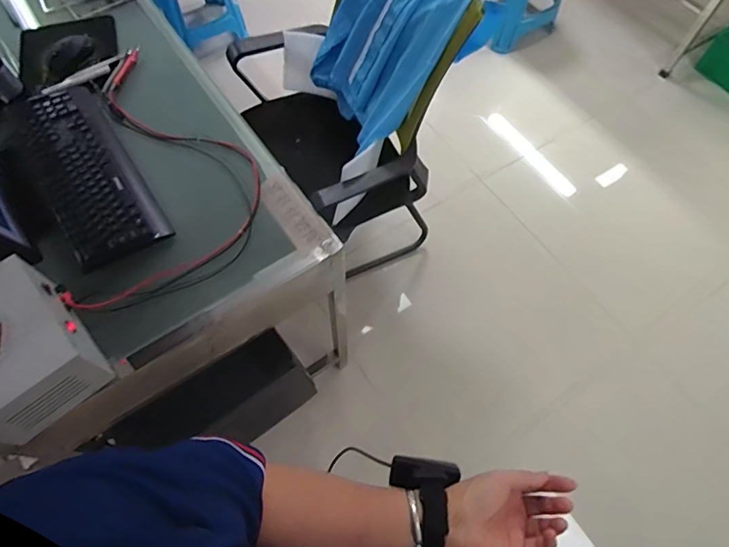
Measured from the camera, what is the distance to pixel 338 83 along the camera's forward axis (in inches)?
47.98

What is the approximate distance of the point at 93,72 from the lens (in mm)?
950

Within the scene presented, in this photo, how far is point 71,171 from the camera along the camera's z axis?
814 mm

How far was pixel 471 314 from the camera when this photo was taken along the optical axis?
6.166ft

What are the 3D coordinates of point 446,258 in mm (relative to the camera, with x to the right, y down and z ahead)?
(326, -59, 1848)

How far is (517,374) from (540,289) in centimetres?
34.8

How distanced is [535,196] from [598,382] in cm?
78.5

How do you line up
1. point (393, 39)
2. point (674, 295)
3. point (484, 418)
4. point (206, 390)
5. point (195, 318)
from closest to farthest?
point (195, 318)
point (206, 390)
point (393, 39)
point (674, 295)
point (484, 418)

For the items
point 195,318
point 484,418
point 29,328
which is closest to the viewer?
point 29,328

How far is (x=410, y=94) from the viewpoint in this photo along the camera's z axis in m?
0.995

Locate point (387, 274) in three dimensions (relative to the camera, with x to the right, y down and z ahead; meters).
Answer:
(0.077, 0.003, 1.597)

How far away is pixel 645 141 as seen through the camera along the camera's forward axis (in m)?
2.200

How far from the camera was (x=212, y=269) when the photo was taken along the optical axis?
78.1cm

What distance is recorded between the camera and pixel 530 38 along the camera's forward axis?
201.3cm

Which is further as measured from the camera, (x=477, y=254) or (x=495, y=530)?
(x=477, y=254)

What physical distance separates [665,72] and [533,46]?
0.538m

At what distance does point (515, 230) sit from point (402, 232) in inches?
18.77

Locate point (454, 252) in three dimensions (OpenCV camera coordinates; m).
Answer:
(0.355, -0.083, 1.834)

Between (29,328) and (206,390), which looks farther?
(206,390)

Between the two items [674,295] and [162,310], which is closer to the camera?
[162,310]

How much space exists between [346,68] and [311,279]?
63.8 centimetres

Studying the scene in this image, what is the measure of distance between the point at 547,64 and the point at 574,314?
1065 millimetres

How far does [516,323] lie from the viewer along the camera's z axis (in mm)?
1852
